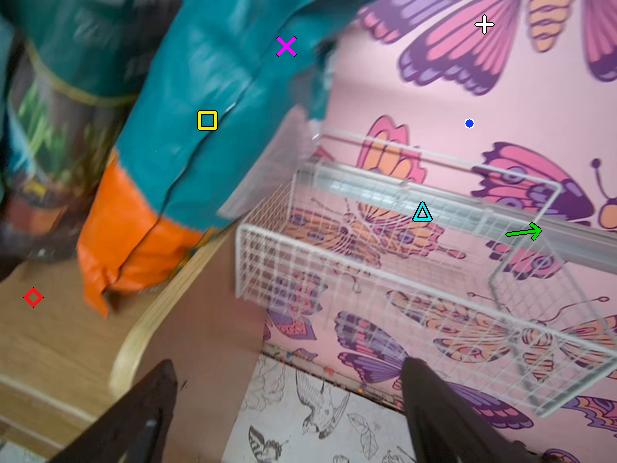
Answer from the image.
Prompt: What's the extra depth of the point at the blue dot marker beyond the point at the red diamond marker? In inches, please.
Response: Approx. 3.7 inches.

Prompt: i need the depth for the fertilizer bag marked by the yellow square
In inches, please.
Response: Approx. 4.7 inches.

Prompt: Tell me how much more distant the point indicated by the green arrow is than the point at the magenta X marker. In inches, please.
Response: Approx. 7.3 inches.

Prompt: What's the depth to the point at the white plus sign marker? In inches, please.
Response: Approx. 10.1 inches.

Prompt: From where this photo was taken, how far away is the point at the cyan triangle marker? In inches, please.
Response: Approx. 12.2 inches.

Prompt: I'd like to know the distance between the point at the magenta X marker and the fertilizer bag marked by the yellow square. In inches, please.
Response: Approx. 1.9 inches.

